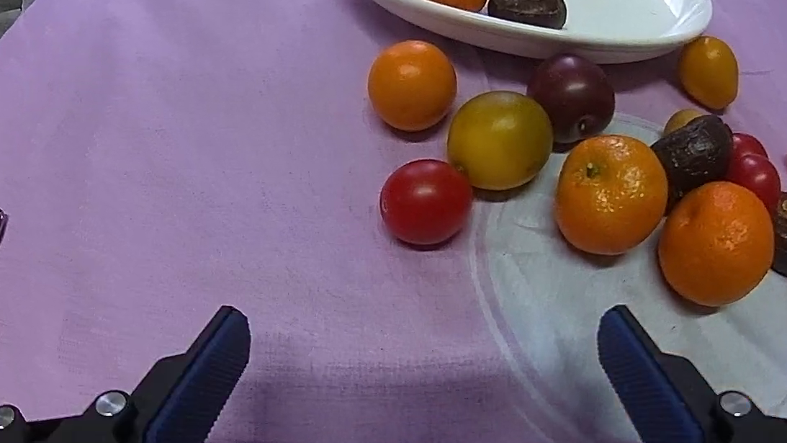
<question>Is the red tomato located at column 427, row 199's width under 20 millimetres? True or false?</question>
<answer>False</answer>
<question>distance camera the white plate located at column 635, row 3
Measure in millimeters. Roughly is fine. Digits only.</question>
<answer>265</answer>
<question>Guess how far the red tomato located at column 427, row 199 is from the lens. Measure in millimeters. Roughly is fine. Digits only.</question>
<answer>143</answer>
